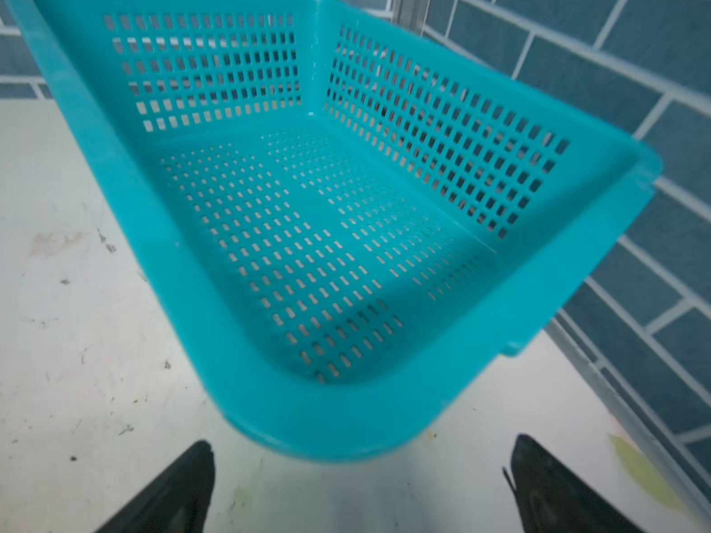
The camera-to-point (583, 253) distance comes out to 109 mm.
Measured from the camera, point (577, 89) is 250 mm away.
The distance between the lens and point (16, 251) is 198 mm.
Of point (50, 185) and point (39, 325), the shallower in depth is point (39, 325).
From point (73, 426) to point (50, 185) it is 198 mm.
